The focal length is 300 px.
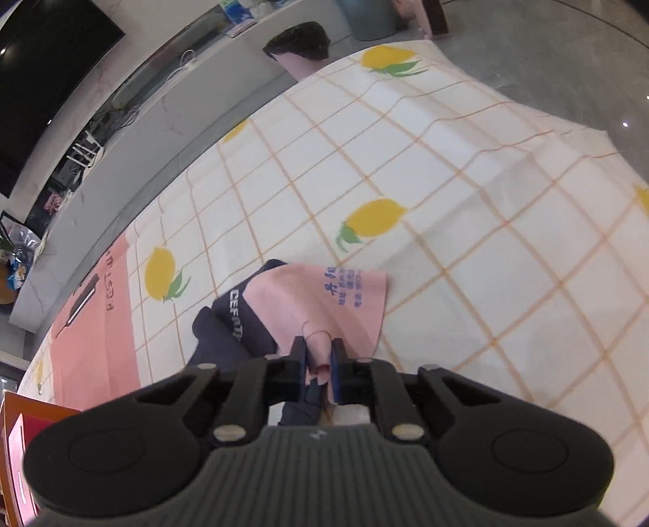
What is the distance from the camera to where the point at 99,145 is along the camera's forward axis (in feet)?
3.923

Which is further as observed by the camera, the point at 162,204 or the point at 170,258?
the point at 162,204

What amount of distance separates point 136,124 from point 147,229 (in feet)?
3.972

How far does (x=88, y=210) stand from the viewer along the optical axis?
4.180 feet

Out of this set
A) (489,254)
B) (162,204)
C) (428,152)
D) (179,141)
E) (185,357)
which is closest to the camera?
(489,254)

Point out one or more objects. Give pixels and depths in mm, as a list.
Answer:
- lemon-patterned tablecloth [446,183]: 173 mm
- dark navy garment [227,333]: 181 mm
- pink cloth [321,302]: 160 mm

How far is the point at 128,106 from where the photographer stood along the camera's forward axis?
1210mm

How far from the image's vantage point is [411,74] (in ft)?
0.788

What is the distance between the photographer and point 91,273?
35.6 centimetres

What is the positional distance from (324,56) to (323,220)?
3.397ft

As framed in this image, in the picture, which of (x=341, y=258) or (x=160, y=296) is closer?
(x=341, y=258)

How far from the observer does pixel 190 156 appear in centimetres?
124.2

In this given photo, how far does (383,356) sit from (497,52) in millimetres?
1182

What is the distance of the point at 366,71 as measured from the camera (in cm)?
26.7

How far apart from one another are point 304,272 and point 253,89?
1.410 m

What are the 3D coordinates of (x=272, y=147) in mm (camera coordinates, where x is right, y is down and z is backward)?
(-45, -120, -273)

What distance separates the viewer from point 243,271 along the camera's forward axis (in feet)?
0.743

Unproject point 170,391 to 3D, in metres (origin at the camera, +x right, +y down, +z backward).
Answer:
(-0.041, 0.033, -0.072)
